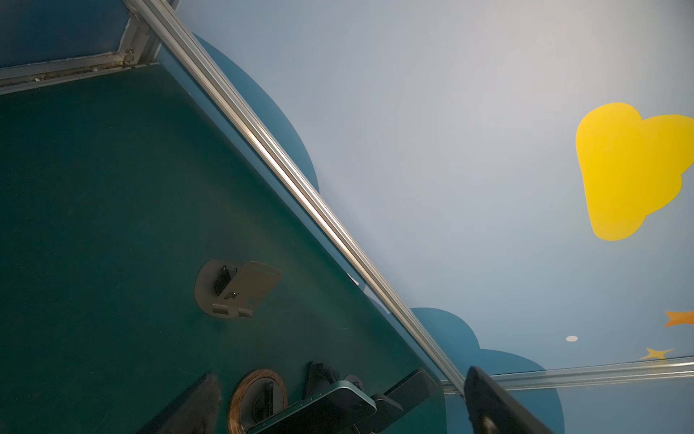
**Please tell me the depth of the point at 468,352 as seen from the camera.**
Approx. 0.751 meters

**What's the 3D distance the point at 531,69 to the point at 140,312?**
Approx. 0.568 meters

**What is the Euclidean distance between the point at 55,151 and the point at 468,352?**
Approx. 0.954 meters

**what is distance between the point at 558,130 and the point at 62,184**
Approx. 0.640 meters

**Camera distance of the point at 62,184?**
Approx. 0.262 meters

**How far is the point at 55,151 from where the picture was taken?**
Approx. 0.267 meters

